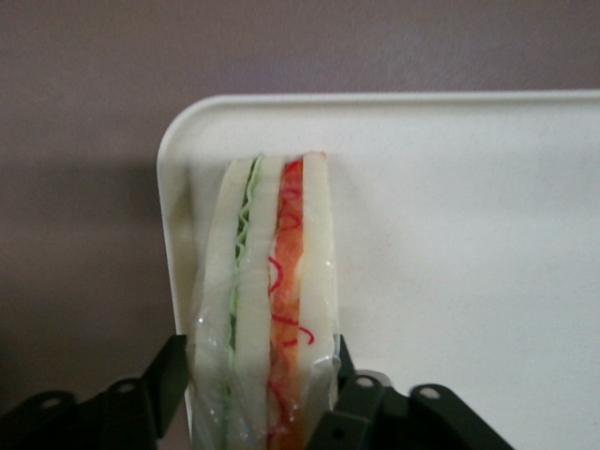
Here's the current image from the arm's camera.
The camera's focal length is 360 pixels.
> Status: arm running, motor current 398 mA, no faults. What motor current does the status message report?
The reported motor current is 398 mA.
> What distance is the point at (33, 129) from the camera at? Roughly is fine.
The z-distance from the camera to the point at (33, 129) is 7 inches.
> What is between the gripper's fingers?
A wrapped sandwich
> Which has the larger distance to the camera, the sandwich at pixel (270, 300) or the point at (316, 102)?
When the sandwich at pixel (270, 300) and the point at (316, 102) are compared by camera distance, the farther is the point at (316, 102).
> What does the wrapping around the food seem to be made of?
It seems to be made of thin, clear plastic.
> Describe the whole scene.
A white tray with rounded corners and a raised rim lies on a plain brownish-grey surface. Near its left side is a layered item in clear wrap, with pale layers around a green filling and an orange-red filling. Two black gripper fingers reach in from the bottom of the view.
